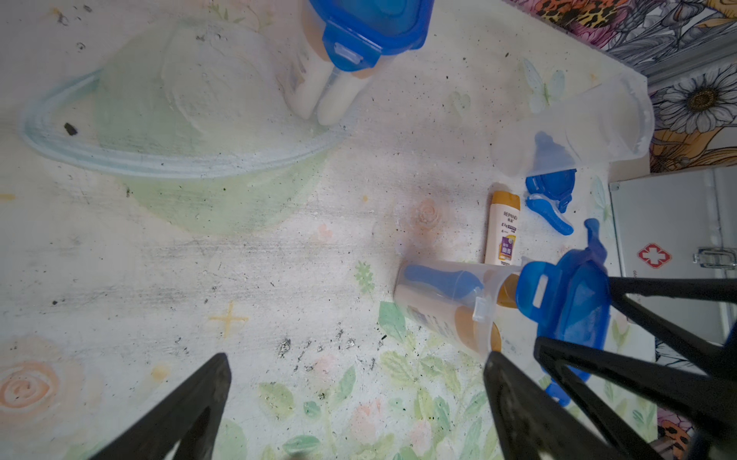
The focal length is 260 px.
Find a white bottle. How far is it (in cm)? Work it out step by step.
Pixel: (503, 253)
Edge pixels: (488, 227), (518, 228)
Span in the image = sqrt((518 - 488)^2 + (228 - 227)^2) = 30 px
Physical span ≈ 4.1 cm
Distance from the camera = focal length * physical span / span in the image = 260 * 4.1 / 30 = 35.5 cm
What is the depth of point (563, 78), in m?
0.450
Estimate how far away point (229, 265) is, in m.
0.241
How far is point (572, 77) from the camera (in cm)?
46.0
